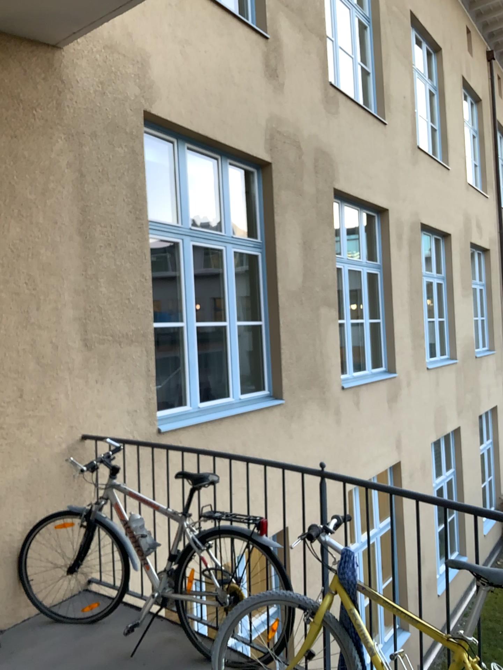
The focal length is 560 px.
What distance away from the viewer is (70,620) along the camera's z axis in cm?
330

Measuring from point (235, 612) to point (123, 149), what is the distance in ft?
10.7

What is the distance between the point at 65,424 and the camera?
3678 mm

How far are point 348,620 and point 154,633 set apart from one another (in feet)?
4.63

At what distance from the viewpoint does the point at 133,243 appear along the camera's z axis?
4.27 meters

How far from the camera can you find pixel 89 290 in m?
3.89

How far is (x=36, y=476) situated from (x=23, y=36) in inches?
108

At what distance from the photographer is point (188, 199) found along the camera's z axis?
5.00 metres

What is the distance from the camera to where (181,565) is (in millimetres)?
3041

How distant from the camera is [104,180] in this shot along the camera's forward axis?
4.05m

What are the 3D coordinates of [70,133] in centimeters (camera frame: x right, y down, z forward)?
(-121, -131, 380)

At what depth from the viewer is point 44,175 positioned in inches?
142

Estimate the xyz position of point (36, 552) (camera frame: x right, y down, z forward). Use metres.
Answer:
(-1.33, 1.40, 3.50)

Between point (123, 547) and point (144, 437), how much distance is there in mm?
1069

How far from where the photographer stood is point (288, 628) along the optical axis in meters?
2.26

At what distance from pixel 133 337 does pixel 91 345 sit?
1.39 feet

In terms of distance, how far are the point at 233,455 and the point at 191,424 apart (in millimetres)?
2182

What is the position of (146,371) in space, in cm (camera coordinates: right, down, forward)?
(-80, 34, 433)
